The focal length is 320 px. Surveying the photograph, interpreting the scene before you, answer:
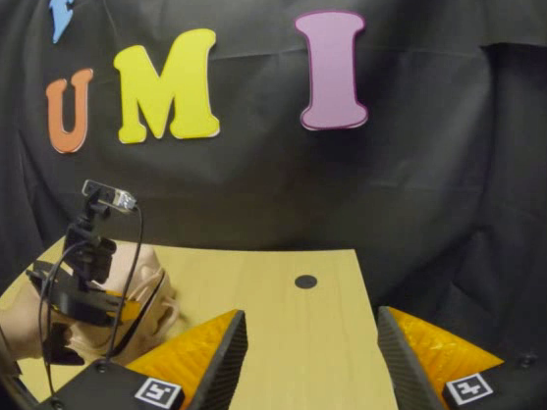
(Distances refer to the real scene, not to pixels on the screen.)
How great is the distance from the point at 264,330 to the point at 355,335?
18.5 cm

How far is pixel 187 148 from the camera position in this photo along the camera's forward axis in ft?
2.709

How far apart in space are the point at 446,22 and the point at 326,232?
0.733 m

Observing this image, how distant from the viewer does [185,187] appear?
86.0 cm

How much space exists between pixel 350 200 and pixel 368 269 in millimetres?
254

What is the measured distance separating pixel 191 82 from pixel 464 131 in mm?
723

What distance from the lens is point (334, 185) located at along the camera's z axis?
0.818 m

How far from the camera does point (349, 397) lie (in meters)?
0.439

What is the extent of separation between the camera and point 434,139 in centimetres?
74.6

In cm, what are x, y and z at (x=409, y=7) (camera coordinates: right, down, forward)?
(32.6, -56.6, 61.7)

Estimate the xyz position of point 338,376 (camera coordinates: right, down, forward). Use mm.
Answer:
(107, 346, 491)

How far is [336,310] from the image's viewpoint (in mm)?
671

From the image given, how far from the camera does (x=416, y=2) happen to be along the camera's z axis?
60.9 centimetres

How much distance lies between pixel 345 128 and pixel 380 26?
31.2 centimetres

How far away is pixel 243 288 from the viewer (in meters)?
0.761

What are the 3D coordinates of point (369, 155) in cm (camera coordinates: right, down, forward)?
(24.1, -14.3, 77.9)

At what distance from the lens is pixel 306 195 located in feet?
2.738

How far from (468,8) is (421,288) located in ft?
3.190
